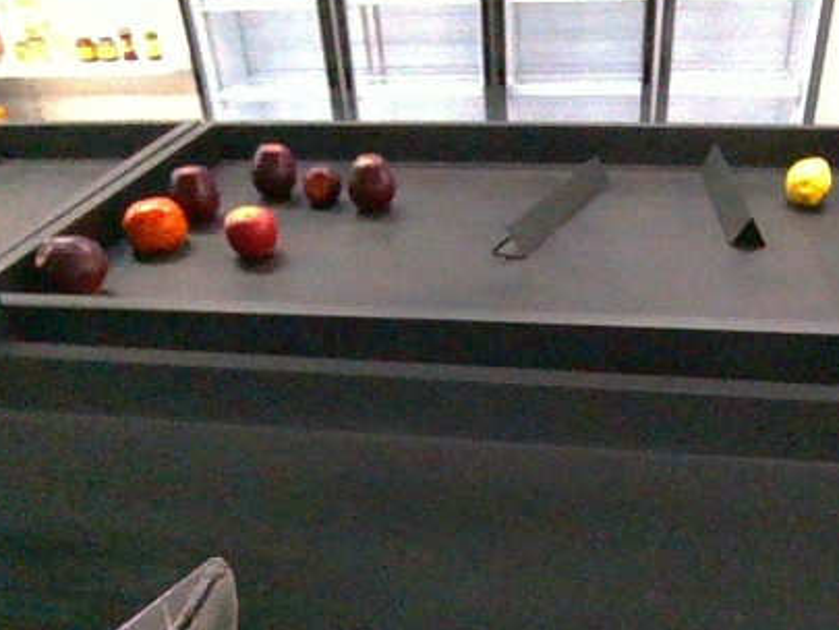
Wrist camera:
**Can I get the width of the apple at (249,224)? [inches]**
Approximately 2.9 inches

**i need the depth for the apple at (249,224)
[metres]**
Approximately 1.186 metres

